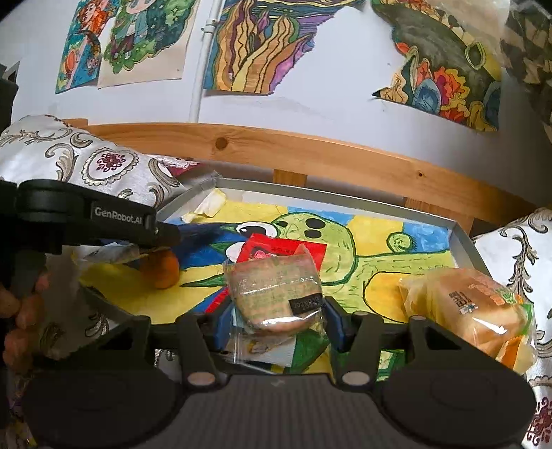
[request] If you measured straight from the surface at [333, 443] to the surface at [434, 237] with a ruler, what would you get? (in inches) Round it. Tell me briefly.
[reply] The 3D distance between the surface at [333, 443] and the surface at [434, 237] comes to 13 in.
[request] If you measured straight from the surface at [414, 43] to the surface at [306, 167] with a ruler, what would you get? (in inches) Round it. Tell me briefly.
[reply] The 3D distance between the surface at [414, 43] and the surface at [306, 167] comes to 12 in.
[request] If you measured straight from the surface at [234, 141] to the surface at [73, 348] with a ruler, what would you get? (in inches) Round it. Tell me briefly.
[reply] The 3D distance between the surface at [234, 141] and the surface at [73, 348] comes to 13 in.
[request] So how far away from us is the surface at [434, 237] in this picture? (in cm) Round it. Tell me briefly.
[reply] The surface at [434, 237] is at a depth of 29 cm.
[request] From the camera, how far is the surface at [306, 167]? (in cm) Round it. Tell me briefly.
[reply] Measured from the camera, the surface at [306, 167] is 35 cm away.
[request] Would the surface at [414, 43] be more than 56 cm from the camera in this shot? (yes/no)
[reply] no
